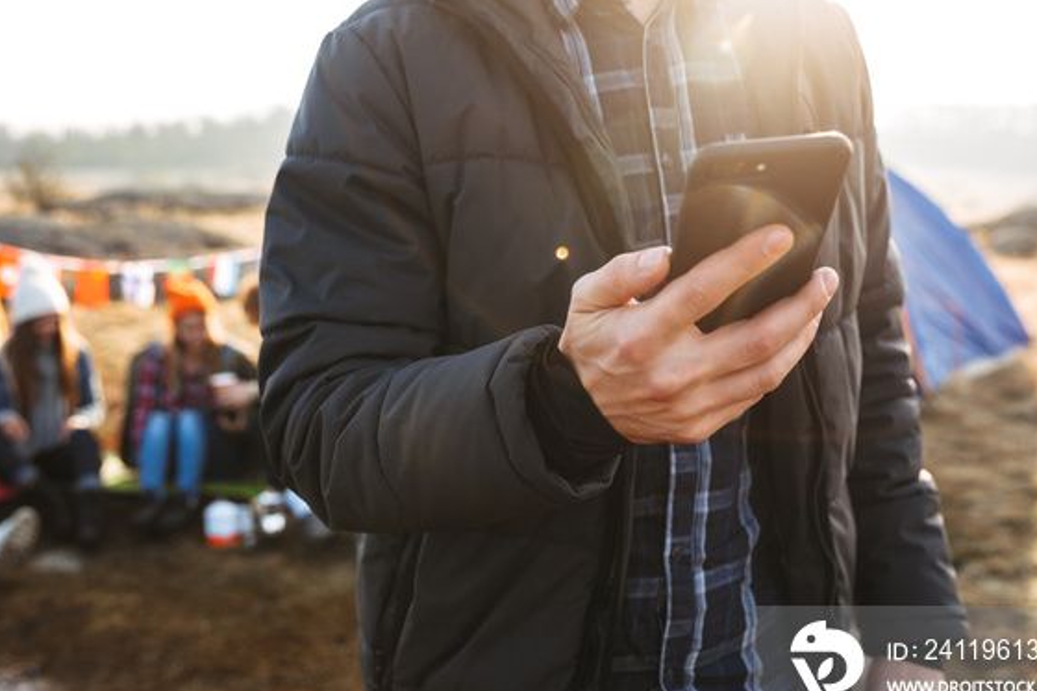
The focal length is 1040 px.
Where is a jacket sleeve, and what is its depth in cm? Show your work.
Pixel: (893, 439)
Opposite edges: (854, 39), (904, 601)
Size in the image = sqrt((904 - 854)**2 + (601 - 39)**2) = 564 px
Physical size ~ 49.1 cm
Depth = focal length * physical size / size in the image = 1040 * 49.1 / 564 = 90.5 cm
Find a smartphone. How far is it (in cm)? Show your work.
Pixel: (756, 204)
Opposite edges: (699, 325), (821, 132)
Size in the image = sqrt((821 - 699)**2 + (325 - 132)**2) = 228 px
Physical size ~ 13.8 cm
Depth = focal length * physical size / size in the image = 1040 * 13.8 / 228 = 62.9 cm
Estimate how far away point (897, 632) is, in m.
0.899
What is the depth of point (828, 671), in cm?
88.7
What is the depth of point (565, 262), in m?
0.745
